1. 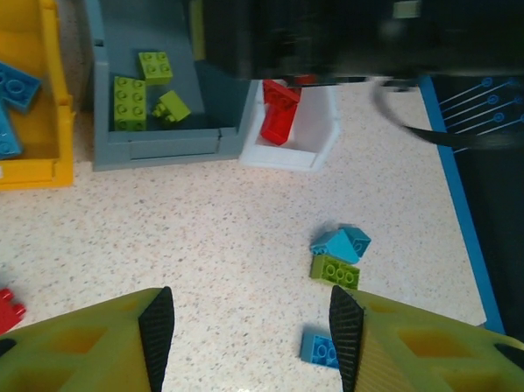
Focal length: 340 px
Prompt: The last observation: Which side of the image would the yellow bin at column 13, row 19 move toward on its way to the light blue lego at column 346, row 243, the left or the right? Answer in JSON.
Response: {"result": "right"}

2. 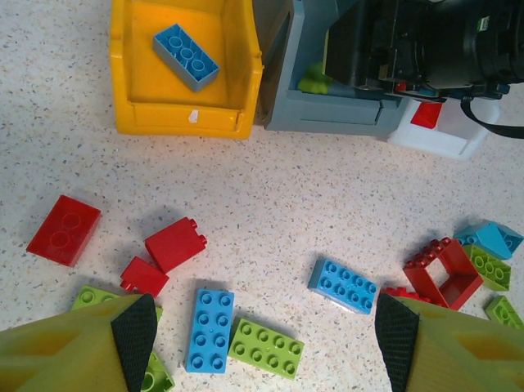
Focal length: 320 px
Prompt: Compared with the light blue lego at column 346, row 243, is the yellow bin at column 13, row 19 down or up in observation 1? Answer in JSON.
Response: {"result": "up"}

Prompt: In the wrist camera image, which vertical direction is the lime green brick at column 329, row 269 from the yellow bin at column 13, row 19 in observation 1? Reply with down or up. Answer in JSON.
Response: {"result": "down"}

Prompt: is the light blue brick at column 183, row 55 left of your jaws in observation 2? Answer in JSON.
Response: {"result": true}

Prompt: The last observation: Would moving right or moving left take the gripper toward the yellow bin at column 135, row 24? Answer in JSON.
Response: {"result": "left"}

